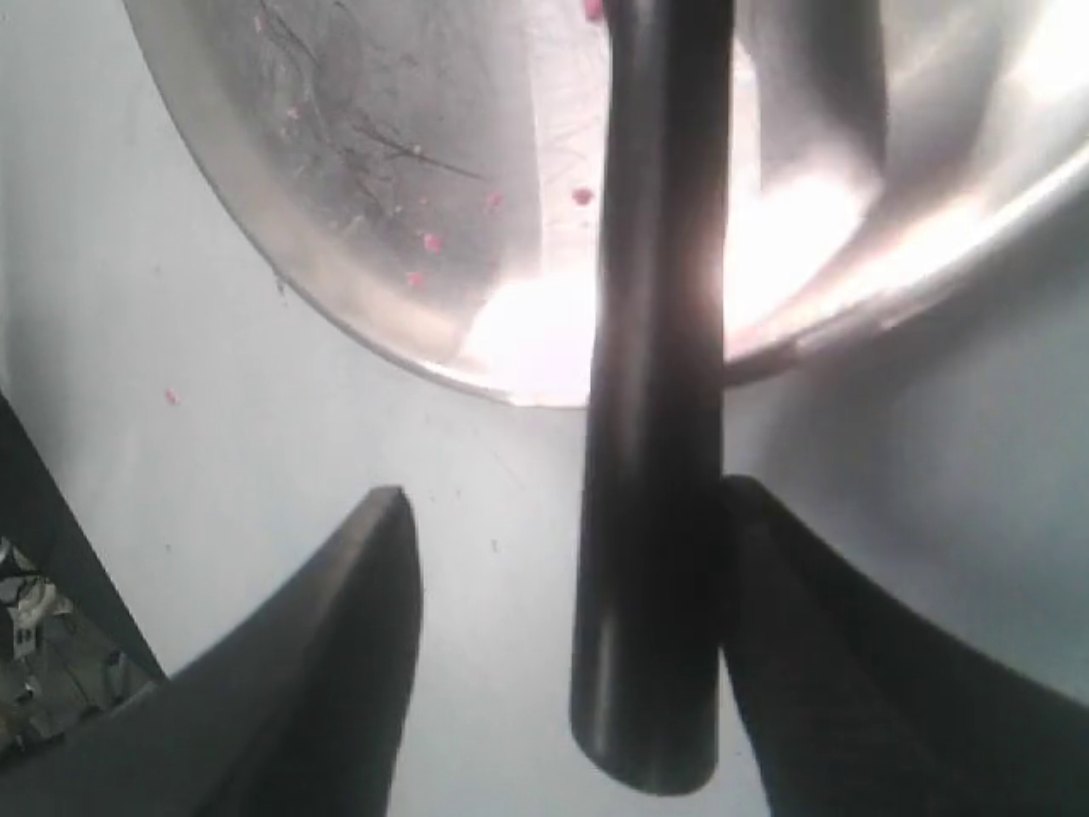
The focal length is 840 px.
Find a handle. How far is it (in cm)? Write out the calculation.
Position in the image: (655, 511)
Endpoints: (591, 394), (722, 399)
Span in pixels = √((722 − 591)² + (399 − 394)²) = 131 px
Actual span ≈ 1.6 cm
Distance from the camera = focal length × actual span / span in pixels = 840 × 1.6 / 131 = 10.3 cm
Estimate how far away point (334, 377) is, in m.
0.23
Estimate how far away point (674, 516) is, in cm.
10.2
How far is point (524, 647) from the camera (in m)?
0.19
